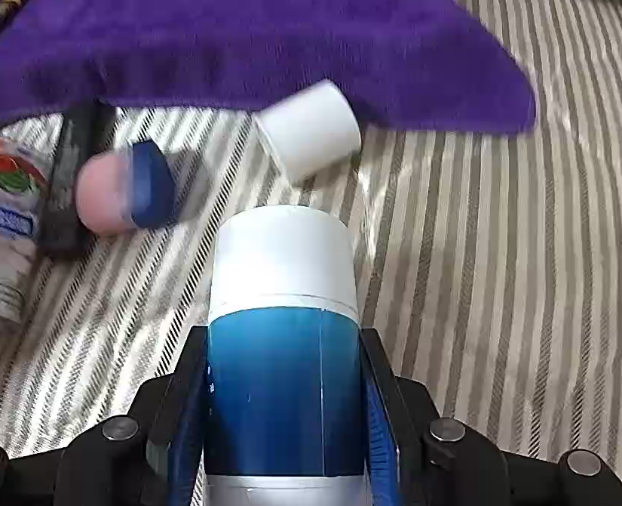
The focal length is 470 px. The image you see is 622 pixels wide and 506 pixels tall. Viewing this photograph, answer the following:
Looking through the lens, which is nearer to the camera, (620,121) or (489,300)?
(489,300)

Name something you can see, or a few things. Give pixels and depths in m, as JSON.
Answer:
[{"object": "blue bottle", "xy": [283, 350], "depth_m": 0.095}]

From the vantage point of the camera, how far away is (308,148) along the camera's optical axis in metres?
0.156

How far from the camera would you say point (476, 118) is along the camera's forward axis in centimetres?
17.4

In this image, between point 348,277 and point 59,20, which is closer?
point 348,277

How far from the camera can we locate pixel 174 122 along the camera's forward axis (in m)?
0.194

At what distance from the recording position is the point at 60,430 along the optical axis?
142 millimetres

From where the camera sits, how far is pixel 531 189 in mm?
169

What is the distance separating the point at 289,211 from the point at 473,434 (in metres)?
0.064

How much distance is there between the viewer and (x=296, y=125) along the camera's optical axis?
0.155m

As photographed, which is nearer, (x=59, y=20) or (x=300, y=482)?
(x=300, y=482)

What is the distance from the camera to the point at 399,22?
16.1cm

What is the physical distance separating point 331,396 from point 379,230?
0.084m

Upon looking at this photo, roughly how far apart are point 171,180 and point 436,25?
0.118m

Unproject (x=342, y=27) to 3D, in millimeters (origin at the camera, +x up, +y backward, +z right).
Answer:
(83, -158, 13)

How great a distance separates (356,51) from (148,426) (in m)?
0.142

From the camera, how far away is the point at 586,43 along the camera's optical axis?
0.662ft

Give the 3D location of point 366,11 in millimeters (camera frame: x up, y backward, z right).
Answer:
(119, -208, 29)
